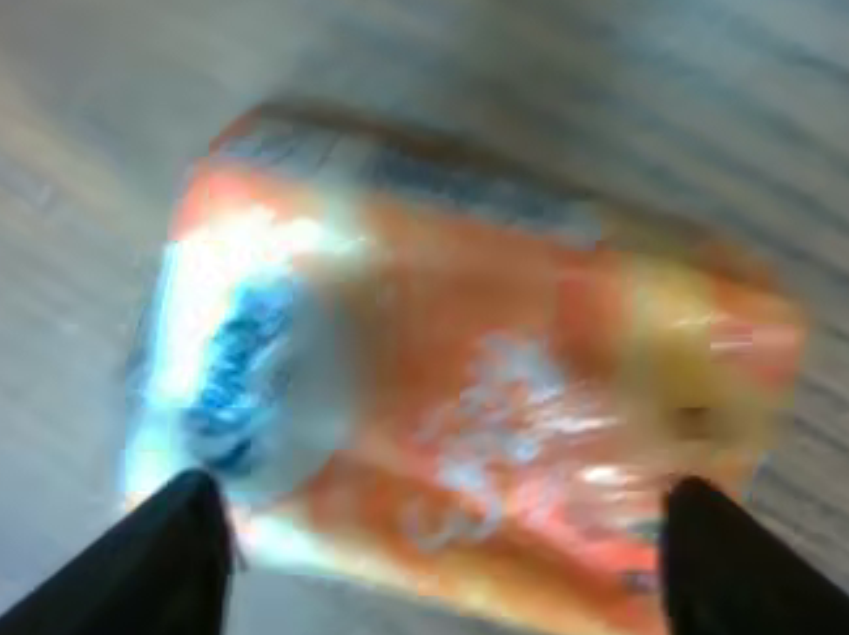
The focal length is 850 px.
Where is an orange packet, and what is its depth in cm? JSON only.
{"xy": [461, 406], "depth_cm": 10.1}
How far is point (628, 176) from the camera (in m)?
0.118
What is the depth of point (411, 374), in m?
0.101
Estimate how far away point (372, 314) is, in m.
0.100
